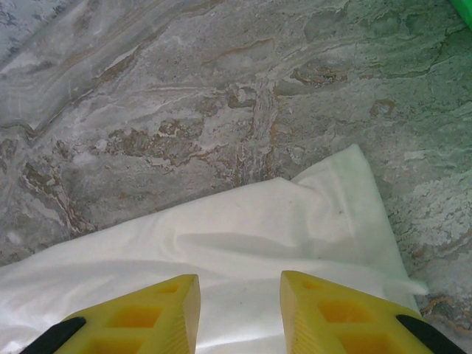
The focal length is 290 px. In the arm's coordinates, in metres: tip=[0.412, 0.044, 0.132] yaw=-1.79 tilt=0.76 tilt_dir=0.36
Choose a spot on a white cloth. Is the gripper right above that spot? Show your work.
White cloth: pixel (318, 224)
Where the gripper would land: (317, 255)
Offset right in the image: about 0.003 m
Offset up in the image: about 0.020 m
Image right, in the arm's axes = (cos(yaw), sin(yaw)) = (cos(-1.79), sin(-1.79)) = (-0.217, -0.976)
Image up, in the arm's axes = (-sin(yaw), cos(yaw)) = (0.976, -0.217)
Move = offset right * image right + offset up * image up = 0.003 * (-0.217, -0.976) + 0.020 * (0.976, -0.217) = (0.019, -0.007) m
Target = tip + move = (0.412, 0.044) + (0.019, -0.007) = (0.431, 0.037) m
Distance to move = sqrt(0.019^2 + (-0.007)^2) = 0.02025 m
Lined up (within 0.02 m)? 0.02025 >= 0.02, so no
